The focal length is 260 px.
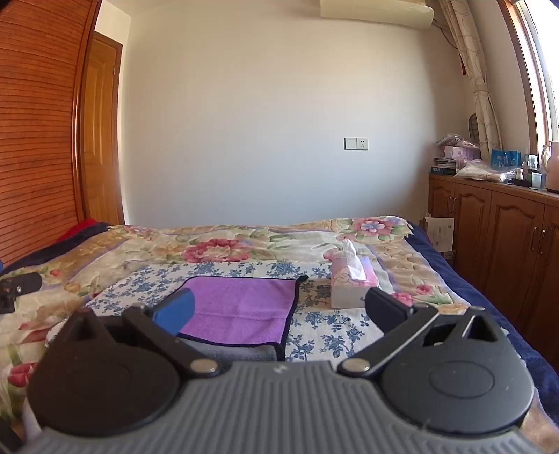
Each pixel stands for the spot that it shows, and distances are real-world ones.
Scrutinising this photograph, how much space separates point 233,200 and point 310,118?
2.605 feet

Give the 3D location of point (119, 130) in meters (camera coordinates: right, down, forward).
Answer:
(-1.355, -0.828, 1.751)

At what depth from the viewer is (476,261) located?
108.8cm

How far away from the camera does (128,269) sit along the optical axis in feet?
2.374

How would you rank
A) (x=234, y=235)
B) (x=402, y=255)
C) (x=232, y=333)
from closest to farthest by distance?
(x=232, y=333) → (x=402, y=255) → (x=234, y=235)

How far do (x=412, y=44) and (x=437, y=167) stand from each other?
987 mm

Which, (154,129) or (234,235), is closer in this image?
(234,235)

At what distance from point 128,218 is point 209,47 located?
1549mm

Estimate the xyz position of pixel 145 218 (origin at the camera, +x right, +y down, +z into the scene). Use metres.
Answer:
(-1.128, -0.086, 1.941)

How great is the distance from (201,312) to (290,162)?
1439 mm

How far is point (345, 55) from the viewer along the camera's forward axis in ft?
4.925

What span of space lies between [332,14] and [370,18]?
286 mm

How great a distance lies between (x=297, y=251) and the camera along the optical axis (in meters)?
0.849

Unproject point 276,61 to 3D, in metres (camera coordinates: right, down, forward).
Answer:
(-0.035, -1.184, 1.557)

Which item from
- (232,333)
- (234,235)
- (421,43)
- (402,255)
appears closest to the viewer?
(232,333)

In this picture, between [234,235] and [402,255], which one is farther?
[234,235]

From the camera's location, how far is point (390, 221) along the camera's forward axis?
40.29 inches

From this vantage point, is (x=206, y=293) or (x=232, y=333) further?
(x=206, y=293)

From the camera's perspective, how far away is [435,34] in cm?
133.7

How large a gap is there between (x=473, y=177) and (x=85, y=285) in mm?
1757

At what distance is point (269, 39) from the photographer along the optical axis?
4.954 feet

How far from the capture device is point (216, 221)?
6.192ft

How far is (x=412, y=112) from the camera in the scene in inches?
61.31
